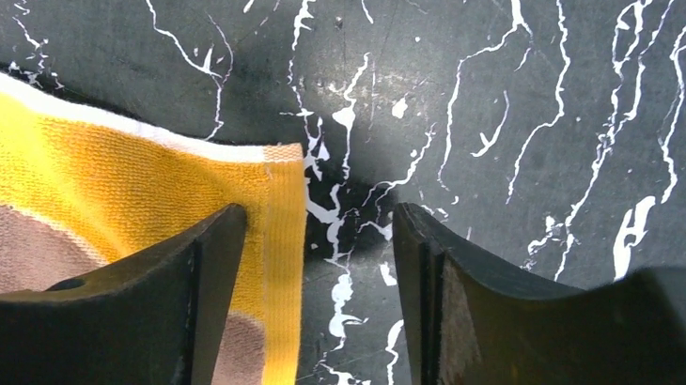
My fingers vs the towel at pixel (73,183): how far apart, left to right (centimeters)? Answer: 8.2 centimeters left, more or less.
